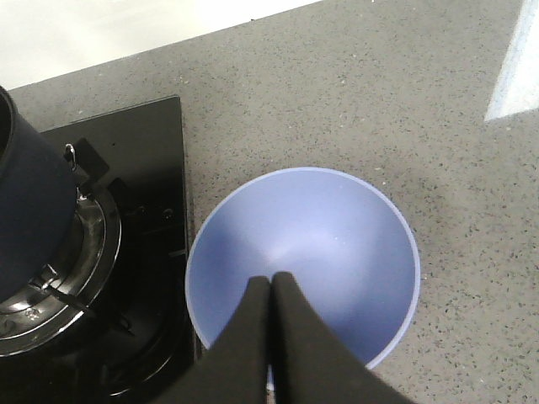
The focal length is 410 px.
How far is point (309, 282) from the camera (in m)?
0.327
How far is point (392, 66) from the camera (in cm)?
44.5
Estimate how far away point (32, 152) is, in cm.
29.5
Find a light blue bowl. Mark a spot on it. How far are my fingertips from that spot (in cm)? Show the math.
Where the fingertips would meet: pixel (275, 305), depth ≈ 11.7 cm
Light blue bowl: pixel (318, 225), depth ≈ 33.5 cm
Ahead = object depth - fingertip depth = 33.5 - 11.7 = 21.8 cm
Right of the fingertips ≈ 3.7 cm
Down from the fingertips ≈ -0.6 cm
Total distance = sqrt(ahead^2 + right^2 + down^2) = sqrt(21.8^2 + 3.7^2 + (-0.6)^2) = 22.1 cm
